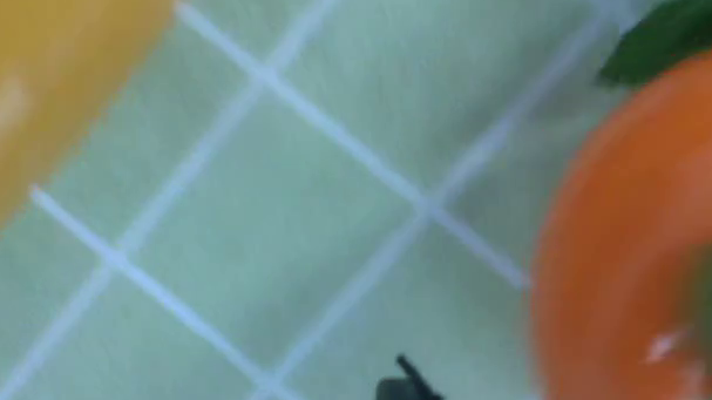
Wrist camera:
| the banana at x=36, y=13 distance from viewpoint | 6 in |
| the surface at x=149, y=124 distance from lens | 8 in |
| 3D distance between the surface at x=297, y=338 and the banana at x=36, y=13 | 3 in |
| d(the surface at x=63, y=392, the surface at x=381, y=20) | 4 in |
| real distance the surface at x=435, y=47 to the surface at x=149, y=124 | 2 in |
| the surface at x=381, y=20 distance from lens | 7 in |
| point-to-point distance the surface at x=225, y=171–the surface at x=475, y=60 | 2 in |
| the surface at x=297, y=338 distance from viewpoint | 8 in |
